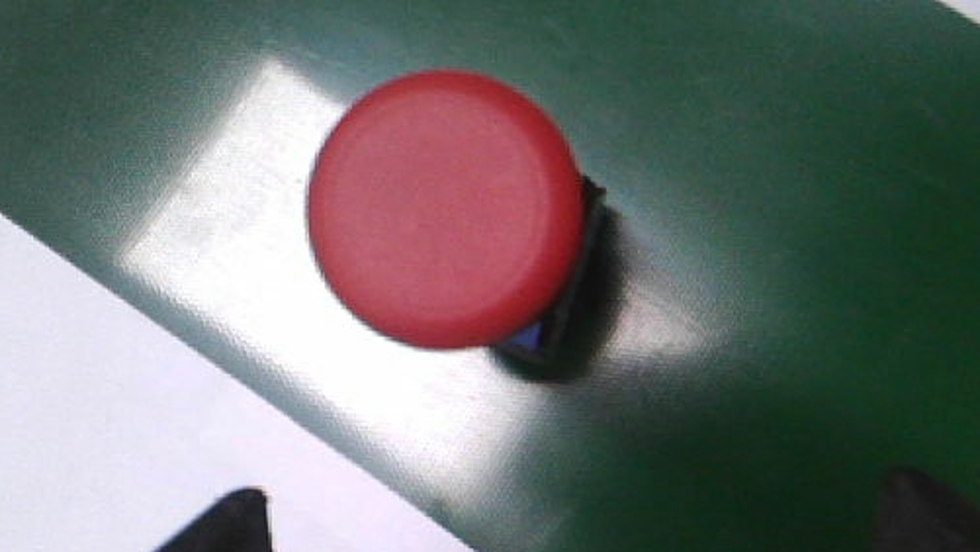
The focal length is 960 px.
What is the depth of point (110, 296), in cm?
28.6
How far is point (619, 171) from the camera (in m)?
0.20
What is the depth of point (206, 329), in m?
0.21
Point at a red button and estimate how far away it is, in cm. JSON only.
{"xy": [446, 186], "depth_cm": 12.1}
